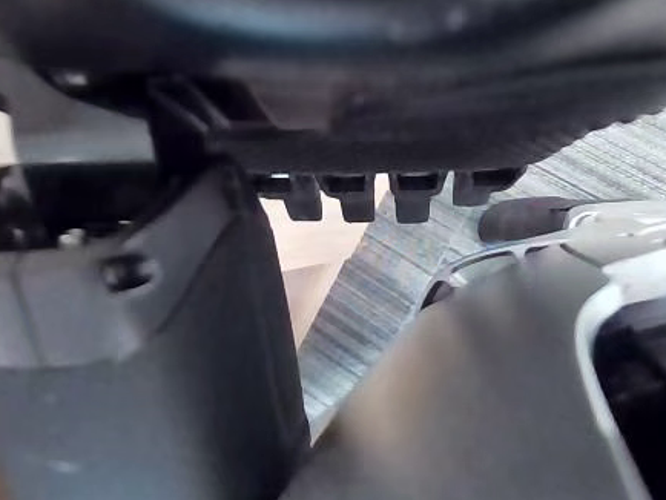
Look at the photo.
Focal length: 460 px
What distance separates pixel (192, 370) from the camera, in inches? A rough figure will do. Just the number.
2
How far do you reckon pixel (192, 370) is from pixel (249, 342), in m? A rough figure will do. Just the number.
0.01
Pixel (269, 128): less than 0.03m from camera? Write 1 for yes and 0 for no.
0
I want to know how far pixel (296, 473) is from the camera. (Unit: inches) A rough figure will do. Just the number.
3
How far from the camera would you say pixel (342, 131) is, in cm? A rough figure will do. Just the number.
7
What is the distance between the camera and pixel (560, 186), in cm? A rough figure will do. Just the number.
54
